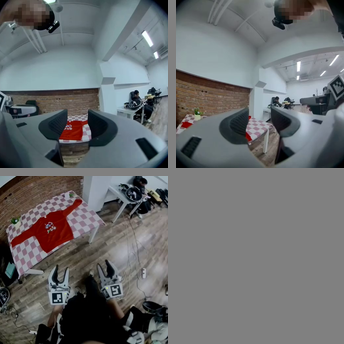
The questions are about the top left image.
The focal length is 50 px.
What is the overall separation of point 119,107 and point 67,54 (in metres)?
2.308

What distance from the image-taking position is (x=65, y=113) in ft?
0.304

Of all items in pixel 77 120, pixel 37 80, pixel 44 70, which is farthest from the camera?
pixel 44 70

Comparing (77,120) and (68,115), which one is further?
(68,115)

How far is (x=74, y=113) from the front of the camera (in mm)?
1105

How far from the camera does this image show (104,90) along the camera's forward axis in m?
1.222

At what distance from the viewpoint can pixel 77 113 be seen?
1114 mm

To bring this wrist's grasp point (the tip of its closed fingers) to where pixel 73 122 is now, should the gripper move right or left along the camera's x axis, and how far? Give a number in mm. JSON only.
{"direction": "left", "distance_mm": 158}

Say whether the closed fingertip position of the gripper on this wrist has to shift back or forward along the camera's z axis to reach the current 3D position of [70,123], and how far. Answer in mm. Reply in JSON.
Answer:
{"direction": "forward", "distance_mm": 591}

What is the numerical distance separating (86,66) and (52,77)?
936 millimetres

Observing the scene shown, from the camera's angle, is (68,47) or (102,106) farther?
(68,47)

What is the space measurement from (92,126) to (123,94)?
204.0cm

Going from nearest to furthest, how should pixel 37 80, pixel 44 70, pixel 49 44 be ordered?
pixel 37 80 → pixel 44 70 → pixel 49 44

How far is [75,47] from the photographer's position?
4.962 ft

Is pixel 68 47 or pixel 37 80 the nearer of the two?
pixel 37 80

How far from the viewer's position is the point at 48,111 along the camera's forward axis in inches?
38.33

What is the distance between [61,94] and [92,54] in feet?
5.085

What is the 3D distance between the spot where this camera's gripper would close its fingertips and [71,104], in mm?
1182

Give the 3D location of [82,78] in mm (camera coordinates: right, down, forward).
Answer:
(-28, -137, 1246)

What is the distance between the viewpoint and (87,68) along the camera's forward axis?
4.455 ft

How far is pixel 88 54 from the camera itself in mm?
1523

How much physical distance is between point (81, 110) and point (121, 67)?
2.081m

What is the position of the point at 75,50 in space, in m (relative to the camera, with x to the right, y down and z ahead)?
(-0.259, -1.132, 1.470)

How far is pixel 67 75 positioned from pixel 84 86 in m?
0.515

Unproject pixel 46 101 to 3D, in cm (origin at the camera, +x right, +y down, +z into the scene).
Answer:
(-96.0, 44.6, 103.2)

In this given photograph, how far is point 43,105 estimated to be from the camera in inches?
38.57

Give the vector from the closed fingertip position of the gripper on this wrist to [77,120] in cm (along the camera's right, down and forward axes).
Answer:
(-9.9, 64.7, 70.7)
